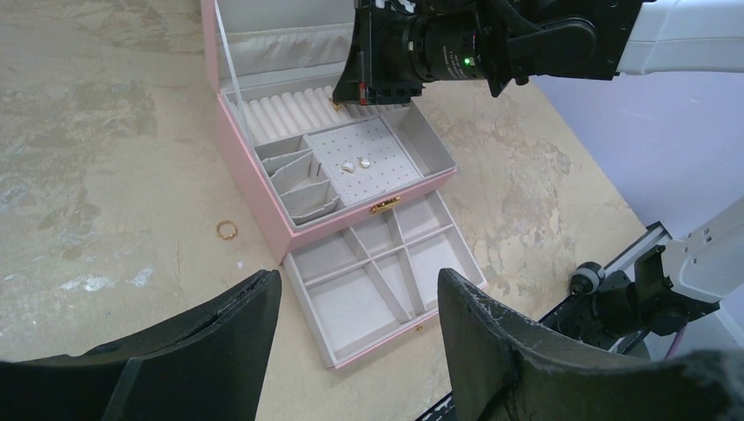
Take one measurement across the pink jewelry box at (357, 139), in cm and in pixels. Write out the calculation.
Real size ~ 24.0 cm
Opposite edges: (245, 196), (419, 109)
Size in the image = sqrt((419 - 245)**2 + (196 - 109)**2) = 195 px
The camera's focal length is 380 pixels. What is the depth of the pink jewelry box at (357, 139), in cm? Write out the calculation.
Depth = focal length * real size / size in the image = 380 * 24.0 / 195 = 46.8 cm
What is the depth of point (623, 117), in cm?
70.1
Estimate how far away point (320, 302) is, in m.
0.398
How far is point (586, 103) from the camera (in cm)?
74.3
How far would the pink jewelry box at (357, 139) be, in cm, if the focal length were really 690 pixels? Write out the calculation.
Depth = focal length * real size / size in the image = 690 * 24.0 / 195 = 84.9 cm
